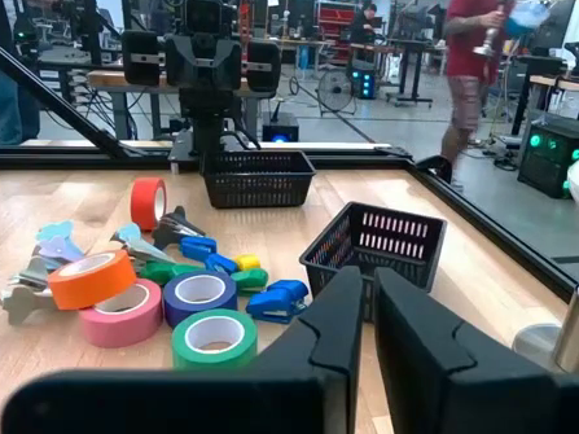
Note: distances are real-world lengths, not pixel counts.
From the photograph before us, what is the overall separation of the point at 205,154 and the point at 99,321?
0.39 m

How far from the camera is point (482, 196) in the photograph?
2.99m

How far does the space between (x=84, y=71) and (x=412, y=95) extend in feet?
11.20

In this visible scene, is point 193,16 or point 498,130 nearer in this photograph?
point 193,16

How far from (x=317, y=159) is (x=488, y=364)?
721 mm

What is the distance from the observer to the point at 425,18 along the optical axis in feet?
13.64

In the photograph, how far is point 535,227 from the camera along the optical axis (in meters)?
2.51

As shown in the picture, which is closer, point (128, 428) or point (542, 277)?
point (128, 428)

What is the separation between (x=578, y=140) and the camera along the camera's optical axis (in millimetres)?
2884

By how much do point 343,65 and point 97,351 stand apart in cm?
433.1

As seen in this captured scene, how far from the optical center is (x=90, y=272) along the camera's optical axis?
34.0 cm

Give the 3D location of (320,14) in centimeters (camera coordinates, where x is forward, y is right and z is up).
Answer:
(411.8, 31.5, 199.3)

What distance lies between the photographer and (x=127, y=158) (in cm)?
71.8

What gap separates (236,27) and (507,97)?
4.22m

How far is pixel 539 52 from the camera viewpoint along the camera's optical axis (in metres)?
3.48

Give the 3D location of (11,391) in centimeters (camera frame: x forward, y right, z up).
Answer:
(29.6, -18.3, -11.6)

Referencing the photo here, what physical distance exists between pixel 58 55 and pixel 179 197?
1.71 meters

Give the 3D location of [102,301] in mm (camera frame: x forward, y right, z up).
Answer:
(358, -150, -69)

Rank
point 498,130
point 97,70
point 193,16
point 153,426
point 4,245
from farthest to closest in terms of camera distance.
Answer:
point 498,130 > point 97,70 > point 193,16 > point 4,245 > point 153,426

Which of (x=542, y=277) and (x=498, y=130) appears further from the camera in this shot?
(x=498, y=130)

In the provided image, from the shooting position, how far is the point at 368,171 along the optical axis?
76.5 cm

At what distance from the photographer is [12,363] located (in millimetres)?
319

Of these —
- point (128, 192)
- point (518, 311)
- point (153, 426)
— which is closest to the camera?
point (153, 426)
